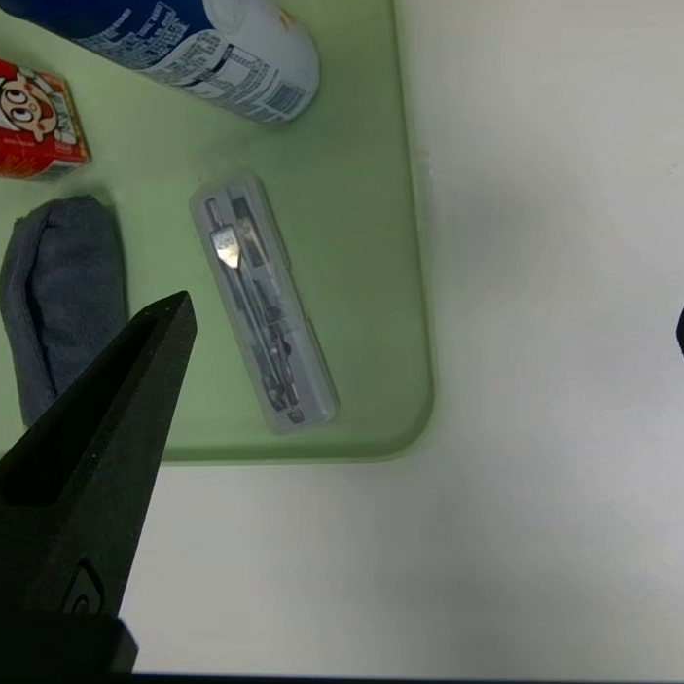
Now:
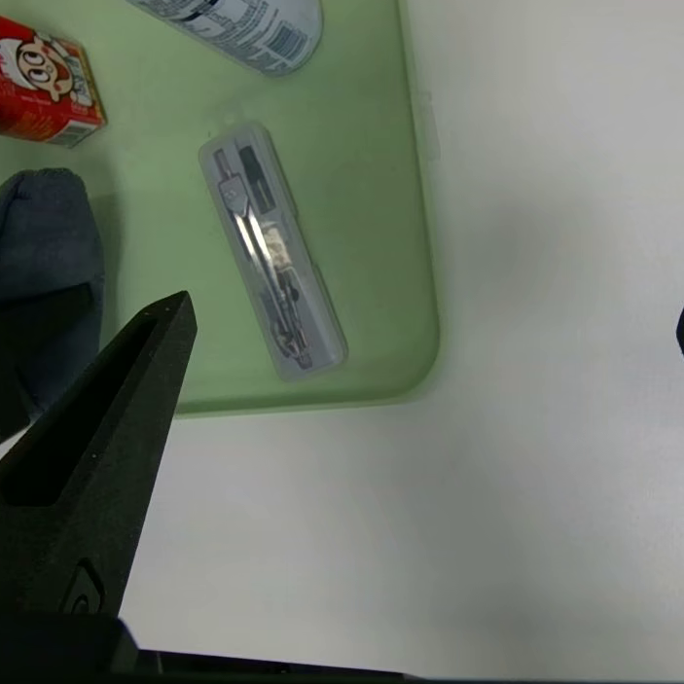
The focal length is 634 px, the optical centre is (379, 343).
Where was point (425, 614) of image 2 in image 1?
[414, 666]
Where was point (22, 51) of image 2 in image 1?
[5, 89]
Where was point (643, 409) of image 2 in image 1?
[634, 474]
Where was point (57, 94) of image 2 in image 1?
[41, 134]
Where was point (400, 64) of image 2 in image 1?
[400, 121]
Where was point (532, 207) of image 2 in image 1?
[530, 272]
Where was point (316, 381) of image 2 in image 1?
[308, 435]
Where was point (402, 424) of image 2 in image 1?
[394, 480]
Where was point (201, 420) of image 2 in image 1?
[189, 469]
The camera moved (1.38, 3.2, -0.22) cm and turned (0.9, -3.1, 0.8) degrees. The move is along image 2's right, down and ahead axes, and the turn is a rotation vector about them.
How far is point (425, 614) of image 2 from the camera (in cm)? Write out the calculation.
Match in image 1: (414, 666)
Lens distortion: small
With the camera's turn undone = (414, 666) rotated by (-0.9, 3.1, -0.8) degrees = (454, 679)
Disparity in y = 679 − 614 = 65 px
Pixels from centre = 679 − 343 = 336 px
Depth = (focal length × move down − pixels from centre × move ahead) / disparity = (634 × 3.2 − 336 × (-0.22)) / 65 = (2028.8 − (-73.92)) / 65 = 2102.72 / 65 = 32.3 cm
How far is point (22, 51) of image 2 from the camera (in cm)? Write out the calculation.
Match in image 1: (5, 89)
Lens distortion: small
With the camera's turn undone = (5, 89) rotated by (-0.9, 3.1, -0.8) degrees = (49, 113)
Disparity in y = 113 − 51 = 62 px
Pixels from centre = 113 − 343 = -230 px
Depth = (focal length × move down − pixels from centre × move ahead) / disparity = (634 × 3.2 − (-230) × (-0.22)) / 62 = (2028.8 − 50.6) / 62 = 1978.2 / 62 = 31.9 cm
